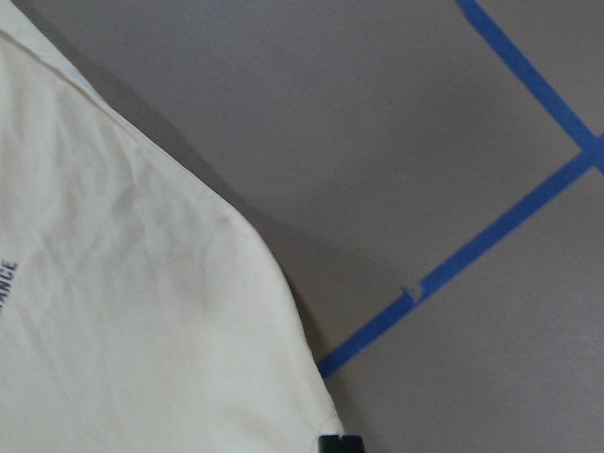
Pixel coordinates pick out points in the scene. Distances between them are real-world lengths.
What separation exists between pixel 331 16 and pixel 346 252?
0.137 meters

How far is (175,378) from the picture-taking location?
0.249 meters

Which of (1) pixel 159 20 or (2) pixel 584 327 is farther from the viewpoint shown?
(1) pixel 159 20

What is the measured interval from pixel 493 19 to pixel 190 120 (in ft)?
0.589

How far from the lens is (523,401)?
0.782 ft

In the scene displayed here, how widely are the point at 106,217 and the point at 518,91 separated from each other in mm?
241

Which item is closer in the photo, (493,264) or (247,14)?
(493,264)

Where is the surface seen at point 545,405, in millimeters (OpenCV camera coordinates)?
(131, 98, 237)

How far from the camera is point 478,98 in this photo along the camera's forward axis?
0.239 metres

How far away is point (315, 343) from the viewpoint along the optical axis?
0.255 metres

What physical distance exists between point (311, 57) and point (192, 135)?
0.084 metres

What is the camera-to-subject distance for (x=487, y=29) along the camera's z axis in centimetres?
23.7

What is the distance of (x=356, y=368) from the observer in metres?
0.252

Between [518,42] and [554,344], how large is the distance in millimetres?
165

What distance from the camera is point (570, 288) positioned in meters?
0.233

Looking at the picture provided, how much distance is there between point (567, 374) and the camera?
23.5 cm

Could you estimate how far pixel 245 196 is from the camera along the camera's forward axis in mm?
261

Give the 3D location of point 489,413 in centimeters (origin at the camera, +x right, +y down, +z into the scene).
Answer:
(10.3, 10.5, 24.2)

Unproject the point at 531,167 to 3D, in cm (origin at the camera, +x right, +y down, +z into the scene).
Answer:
(12.3, -3.1, 23.5)

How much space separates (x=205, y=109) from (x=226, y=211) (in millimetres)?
65
